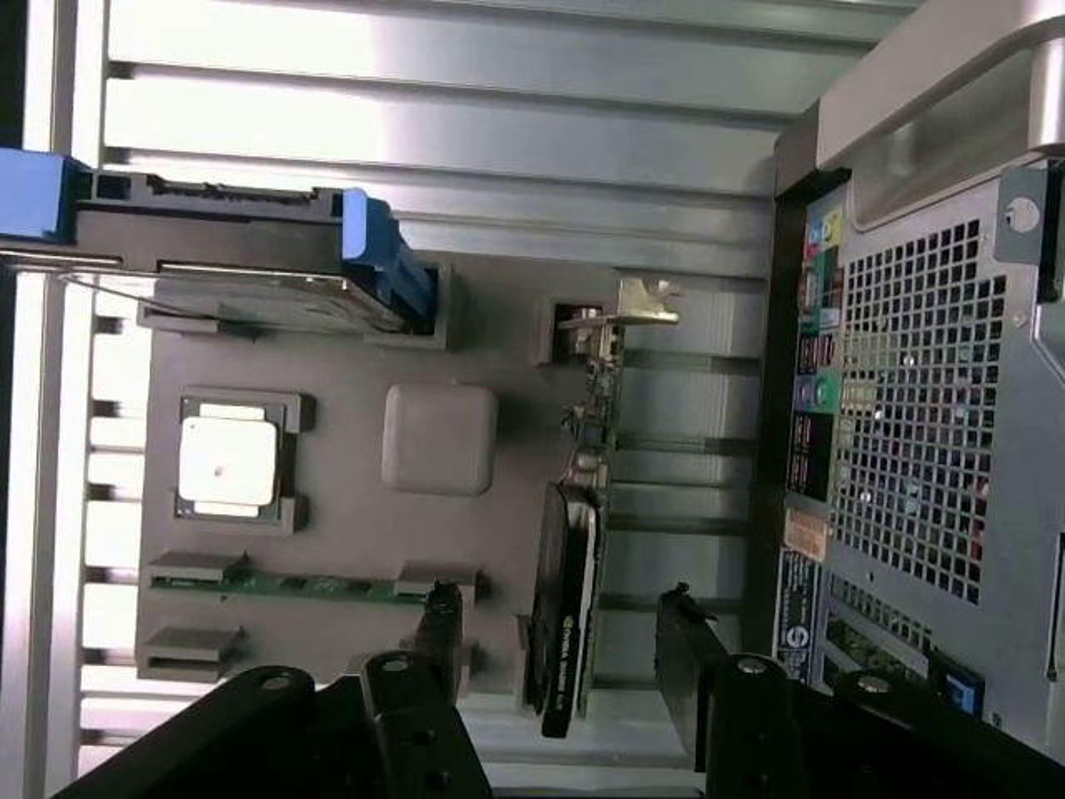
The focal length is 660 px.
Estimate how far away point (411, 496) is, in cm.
31.2
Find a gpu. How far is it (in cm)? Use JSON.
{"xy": [566, 583], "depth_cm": 23.6}
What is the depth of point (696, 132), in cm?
31.3
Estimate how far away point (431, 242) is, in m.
0.31
